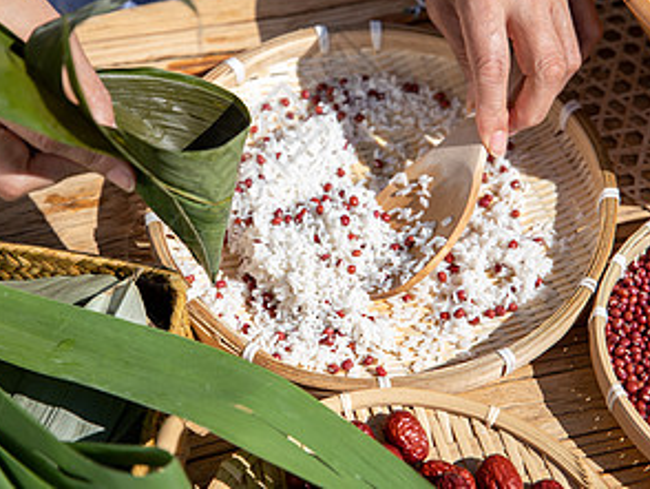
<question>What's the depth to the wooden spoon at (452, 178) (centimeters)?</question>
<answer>75.0 centimeters</answer>
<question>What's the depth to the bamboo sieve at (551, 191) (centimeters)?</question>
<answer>76.4 centimeters</answer>
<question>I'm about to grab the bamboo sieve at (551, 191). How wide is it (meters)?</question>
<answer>0.242 meters</answer>
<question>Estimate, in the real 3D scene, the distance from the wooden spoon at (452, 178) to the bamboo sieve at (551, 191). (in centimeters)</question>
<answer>6.0 centimeters</answer>
